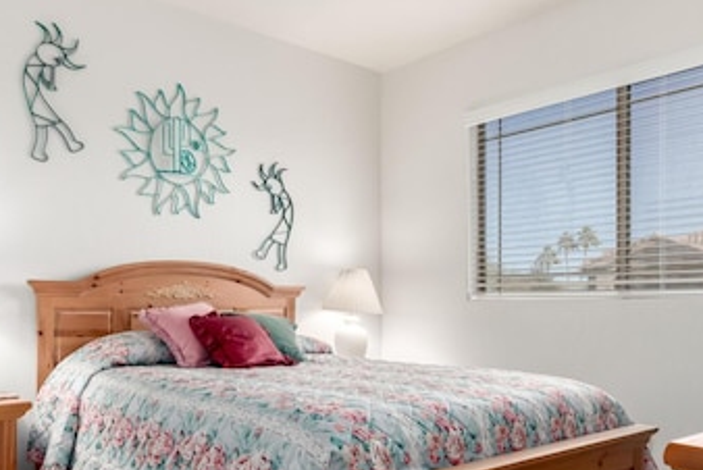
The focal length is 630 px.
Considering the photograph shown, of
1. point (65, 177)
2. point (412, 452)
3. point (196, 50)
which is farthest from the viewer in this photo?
point (196, 50)

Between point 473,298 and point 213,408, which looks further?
point 473,298

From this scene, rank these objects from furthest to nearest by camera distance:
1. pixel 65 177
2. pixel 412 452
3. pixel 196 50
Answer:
pixel 196 50, pixel 65 177, pixel 412 452

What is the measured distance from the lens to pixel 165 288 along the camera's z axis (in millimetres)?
3403

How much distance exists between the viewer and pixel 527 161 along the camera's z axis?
3980 mm

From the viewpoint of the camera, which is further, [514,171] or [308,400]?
[514,171]

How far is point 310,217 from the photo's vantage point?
4309 mm

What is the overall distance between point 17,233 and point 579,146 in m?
3.02

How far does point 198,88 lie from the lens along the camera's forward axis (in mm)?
3755

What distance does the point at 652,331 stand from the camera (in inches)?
129

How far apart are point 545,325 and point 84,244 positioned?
8.48ft

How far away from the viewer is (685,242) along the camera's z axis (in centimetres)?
327

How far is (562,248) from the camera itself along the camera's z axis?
376 cm

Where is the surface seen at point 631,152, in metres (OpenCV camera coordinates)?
(1.43, -0.41, 3.54)

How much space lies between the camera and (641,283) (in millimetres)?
3389

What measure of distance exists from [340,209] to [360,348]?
1.03 m

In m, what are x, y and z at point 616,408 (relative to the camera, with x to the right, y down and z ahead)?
(0.96, 0.64, 2.37)

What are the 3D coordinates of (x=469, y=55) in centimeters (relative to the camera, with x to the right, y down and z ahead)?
(72, -112, 428)

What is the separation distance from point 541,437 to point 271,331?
1.52 metres

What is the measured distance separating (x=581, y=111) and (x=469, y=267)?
3.59ft

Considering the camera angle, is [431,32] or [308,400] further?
[431,32]

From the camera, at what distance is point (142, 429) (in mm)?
2124

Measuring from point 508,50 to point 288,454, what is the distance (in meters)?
3.19
